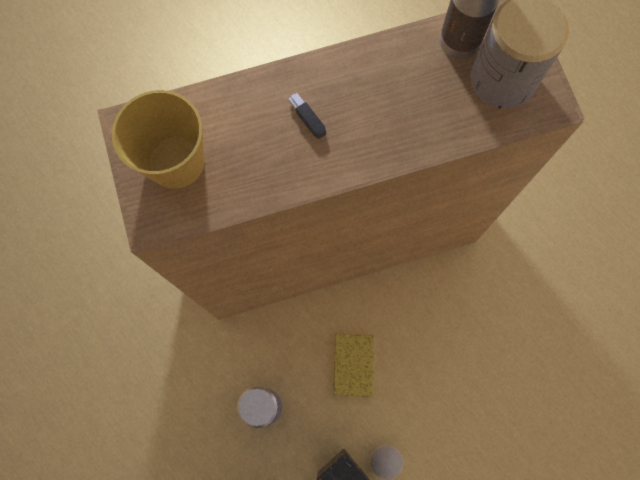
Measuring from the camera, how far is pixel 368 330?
3.954ft

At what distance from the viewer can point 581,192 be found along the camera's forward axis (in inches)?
49.85

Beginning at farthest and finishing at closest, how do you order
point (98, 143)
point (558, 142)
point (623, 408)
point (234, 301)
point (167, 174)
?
point (98, 143) > point (623, 408) > point (234, 301) > point (558, 142) > point (167, 174)

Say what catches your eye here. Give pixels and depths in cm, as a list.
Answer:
- cup (160,138): 71.1 cm
- ball (386,462): 109.3 cm

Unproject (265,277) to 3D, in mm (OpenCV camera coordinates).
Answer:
(-83, 57, 987)

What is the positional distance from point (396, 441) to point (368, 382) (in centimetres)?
11.7

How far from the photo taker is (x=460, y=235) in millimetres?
1135

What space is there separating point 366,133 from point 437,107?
0.09m

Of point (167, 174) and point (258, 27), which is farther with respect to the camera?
point (258, 27)

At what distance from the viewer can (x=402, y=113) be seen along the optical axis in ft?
2.38

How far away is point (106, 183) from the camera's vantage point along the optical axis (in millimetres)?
1285

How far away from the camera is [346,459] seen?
3.381 feet

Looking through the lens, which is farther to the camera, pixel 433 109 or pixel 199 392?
pixel 199 392

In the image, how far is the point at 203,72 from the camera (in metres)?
1.34

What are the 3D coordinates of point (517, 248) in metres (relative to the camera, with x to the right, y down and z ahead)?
(0.378, 0.016, 1.240)

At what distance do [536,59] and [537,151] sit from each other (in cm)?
17.8

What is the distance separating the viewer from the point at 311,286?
1.17 meters

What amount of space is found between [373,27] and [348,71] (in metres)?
0.68
